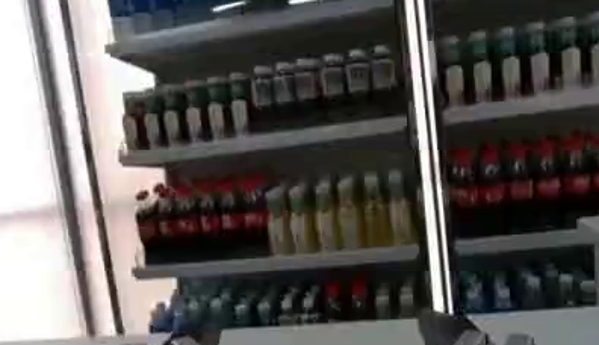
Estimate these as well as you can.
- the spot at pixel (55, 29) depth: 2.33 meters
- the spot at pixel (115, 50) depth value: 1.64 meters
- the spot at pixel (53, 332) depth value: 2.42 meters
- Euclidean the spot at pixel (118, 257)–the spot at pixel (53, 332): 0.56 meters
